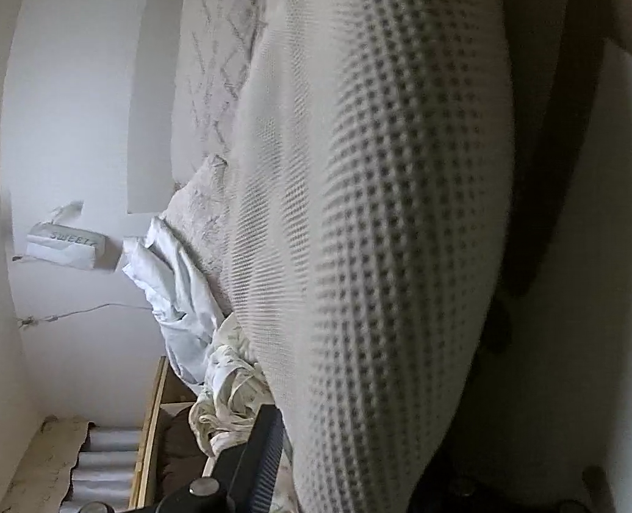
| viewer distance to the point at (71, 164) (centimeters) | 111.1 |
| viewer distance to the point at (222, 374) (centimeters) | 44.4 |
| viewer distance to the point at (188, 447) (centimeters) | 85.2 |
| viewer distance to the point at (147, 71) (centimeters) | 112.1 |
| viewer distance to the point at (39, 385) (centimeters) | 117.5 |
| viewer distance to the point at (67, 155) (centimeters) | 110.1 |
